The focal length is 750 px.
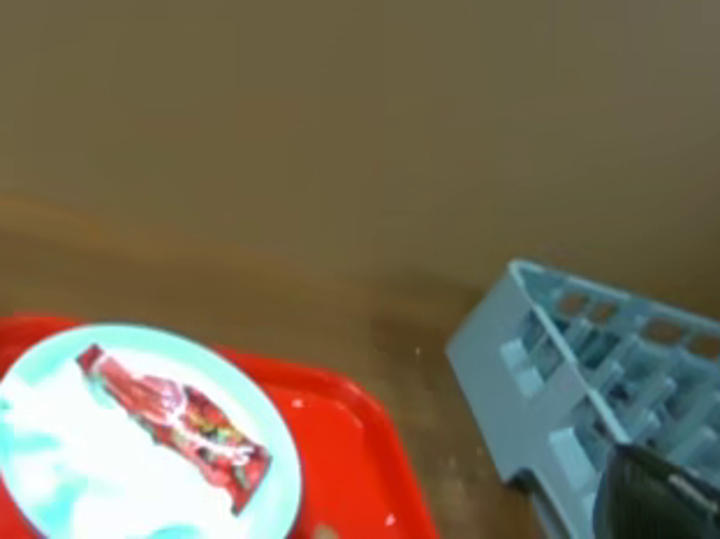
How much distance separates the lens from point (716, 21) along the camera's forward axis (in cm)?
67.7

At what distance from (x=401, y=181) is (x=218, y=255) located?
0.580ft

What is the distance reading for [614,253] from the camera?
0.814 meters

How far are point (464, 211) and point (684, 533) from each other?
650 mm

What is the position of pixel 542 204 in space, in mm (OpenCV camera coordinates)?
(170, -63, 749)

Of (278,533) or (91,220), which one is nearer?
(278,533)

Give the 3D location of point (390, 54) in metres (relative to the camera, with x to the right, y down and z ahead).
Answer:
(0.023, -0.174, 0.609)

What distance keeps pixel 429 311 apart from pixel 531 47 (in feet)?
0.855

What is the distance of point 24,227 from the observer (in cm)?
56.6

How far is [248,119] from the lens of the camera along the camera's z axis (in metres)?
0.608

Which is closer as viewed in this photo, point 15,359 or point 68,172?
point 15,359

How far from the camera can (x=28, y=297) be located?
1.665 feet

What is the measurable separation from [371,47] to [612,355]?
0.364 metres

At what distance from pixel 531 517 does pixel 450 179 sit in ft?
0.951

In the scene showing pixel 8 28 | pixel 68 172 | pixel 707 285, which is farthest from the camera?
pixel 707 285

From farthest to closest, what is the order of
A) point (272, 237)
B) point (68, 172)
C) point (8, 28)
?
point (272, 237)
point (68, 172)
point (8, 28)

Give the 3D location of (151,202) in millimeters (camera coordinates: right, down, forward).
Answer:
(-180, -58, 629)

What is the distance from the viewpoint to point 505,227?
2.467 ft

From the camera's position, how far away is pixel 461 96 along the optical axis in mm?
651

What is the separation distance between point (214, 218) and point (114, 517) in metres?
0.319

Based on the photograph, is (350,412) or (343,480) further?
(350,412)

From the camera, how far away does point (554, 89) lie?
0.673 meters

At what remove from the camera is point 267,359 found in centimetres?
55.3
